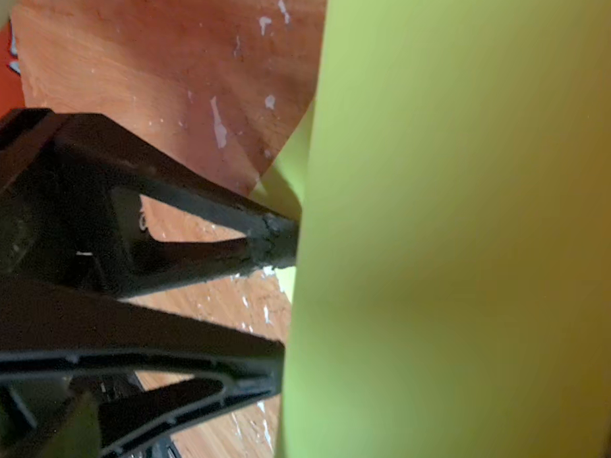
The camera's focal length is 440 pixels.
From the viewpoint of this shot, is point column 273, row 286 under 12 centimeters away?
No.
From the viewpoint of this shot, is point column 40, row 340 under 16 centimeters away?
Yes.
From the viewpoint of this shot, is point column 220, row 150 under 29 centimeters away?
Yes.
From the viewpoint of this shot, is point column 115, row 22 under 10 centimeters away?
No.
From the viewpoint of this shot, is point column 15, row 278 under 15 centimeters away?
Yes.
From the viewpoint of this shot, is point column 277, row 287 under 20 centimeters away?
Yes.
